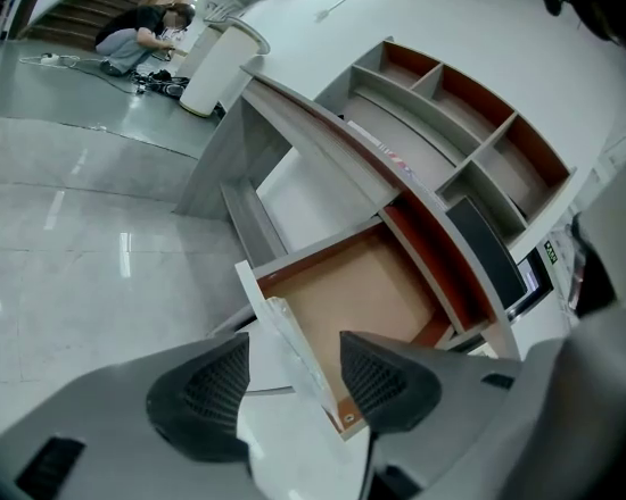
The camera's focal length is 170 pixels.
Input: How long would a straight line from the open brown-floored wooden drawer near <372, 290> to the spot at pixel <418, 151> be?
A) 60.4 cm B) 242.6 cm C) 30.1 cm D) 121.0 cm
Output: A
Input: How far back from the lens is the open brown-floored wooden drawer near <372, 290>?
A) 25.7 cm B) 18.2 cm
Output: A
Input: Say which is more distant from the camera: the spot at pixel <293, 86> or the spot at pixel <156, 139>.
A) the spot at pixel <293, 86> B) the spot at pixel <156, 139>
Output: A
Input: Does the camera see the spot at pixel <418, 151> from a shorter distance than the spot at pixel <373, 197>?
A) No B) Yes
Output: A
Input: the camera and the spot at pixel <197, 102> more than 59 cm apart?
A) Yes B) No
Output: A
